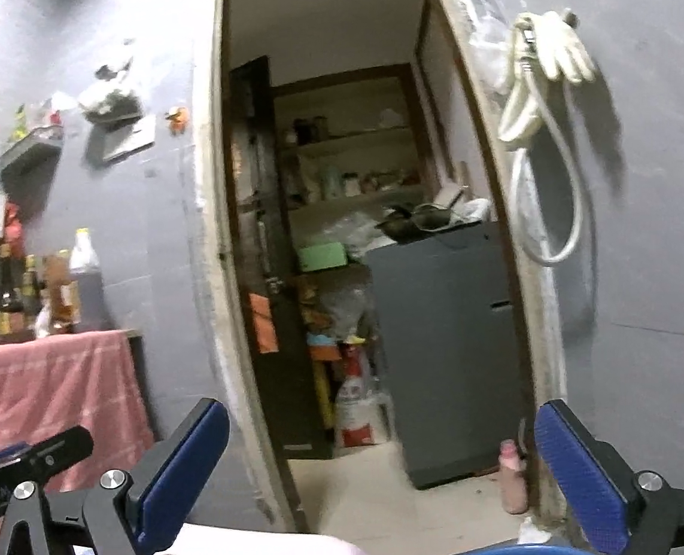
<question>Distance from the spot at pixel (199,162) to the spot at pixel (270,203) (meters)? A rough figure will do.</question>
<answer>Roughly 0.8 m.</answer>
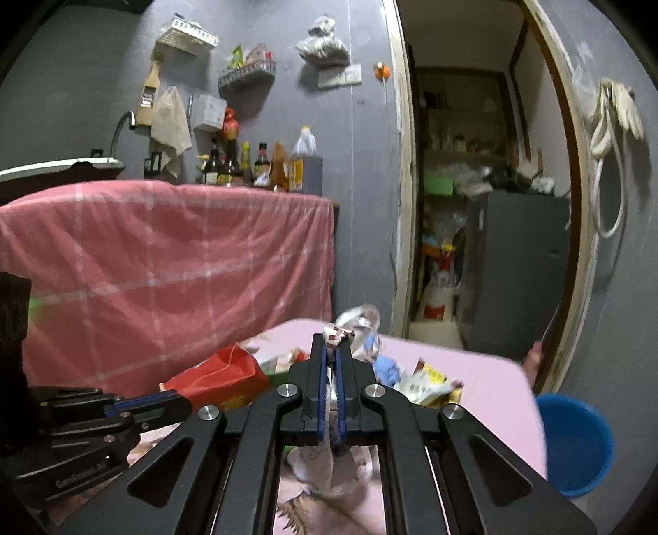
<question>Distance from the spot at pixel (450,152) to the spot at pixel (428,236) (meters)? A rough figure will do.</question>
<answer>Roughly 0.8 m.</answer>
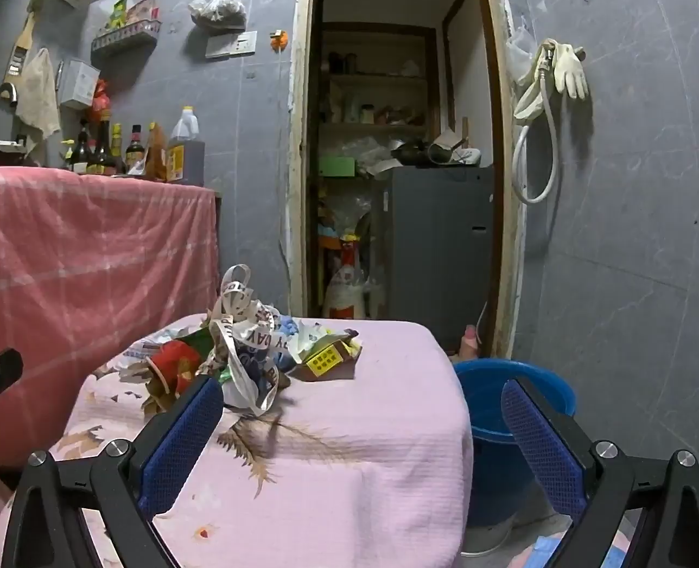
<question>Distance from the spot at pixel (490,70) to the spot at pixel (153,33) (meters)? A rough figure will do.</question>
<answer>Roughly 1.2 m.</answer>
